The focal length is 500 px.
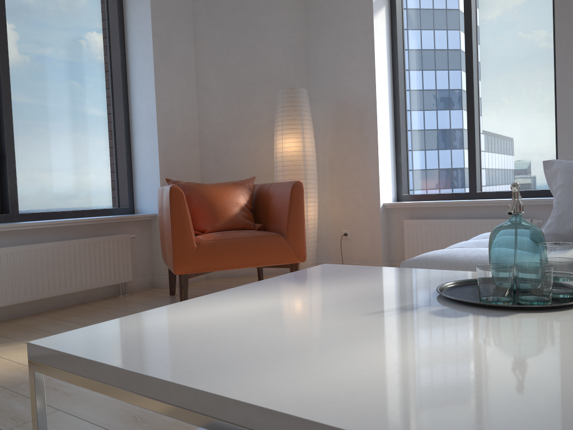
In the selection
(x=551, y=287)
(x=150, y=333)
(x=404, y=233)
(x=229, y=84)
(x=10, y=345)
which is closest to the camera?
(x=150, y=333)

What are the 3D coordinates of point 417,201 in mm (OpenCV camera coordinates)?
(1074, -108, 4062)

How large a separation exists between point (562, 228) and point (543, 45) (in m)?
2.10

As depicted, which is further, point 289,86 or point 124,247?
point 289,86

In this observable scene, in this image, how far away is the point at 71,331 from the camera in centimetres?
102

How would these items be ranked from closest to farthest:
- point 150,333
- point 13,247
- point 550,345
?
point 550,345
point 150,333
point 13,247

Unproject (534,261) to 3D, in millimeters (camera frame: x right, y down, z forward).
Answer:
(583, 109, 1168)

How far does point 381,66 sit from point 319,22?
69cm

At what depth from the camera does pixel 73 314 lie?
10.4 ft

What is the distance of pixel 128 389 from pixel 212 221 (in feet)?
8.39

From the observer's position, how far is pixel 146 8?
3914 millimetres

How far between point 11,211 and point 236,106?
1.96 m

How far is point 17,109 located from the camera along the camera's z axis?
351cm

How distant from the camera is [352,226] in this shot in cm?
425

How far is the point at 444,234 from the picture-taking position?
384cm

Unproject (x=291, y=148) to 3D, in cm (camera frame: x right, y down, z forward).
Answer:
(4, -53, 390)

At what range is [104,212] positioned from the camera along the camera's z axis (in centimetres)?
392

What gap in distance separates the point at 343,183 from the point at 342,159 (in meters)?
0.21

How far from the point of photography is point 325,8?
4.28 metres

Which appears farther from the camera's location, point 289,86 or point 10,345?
point 289,86

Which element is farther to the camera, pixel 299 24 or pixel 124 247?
pixel 299 24

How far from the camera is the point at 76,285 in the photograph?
3.40 m

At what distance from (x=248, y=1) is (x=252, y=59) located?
0.50 m
